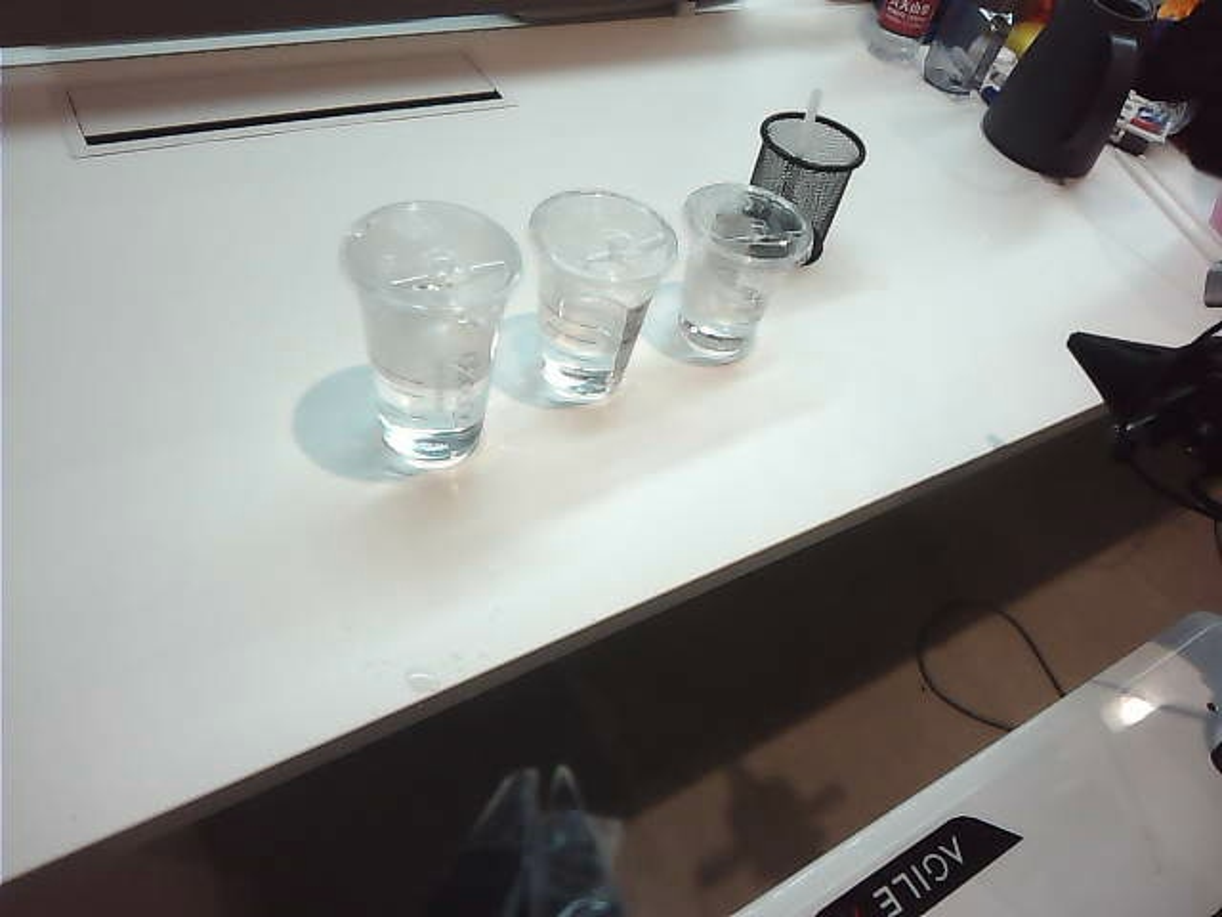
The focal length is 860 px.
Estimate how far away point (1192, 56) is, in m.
1.051
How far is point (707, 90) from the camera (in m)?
0.990
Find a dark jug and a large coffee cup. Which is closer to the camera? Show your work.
Dark jug: pixel (1060, 86), depth ≈ 94.4 cm
Large coffee cup: pixel (430, 335), depth ≈ 47.0 cm
Comparison: 47.0 < 94.4
Closer: large coffee cup
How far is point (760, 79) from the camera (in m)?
1.035
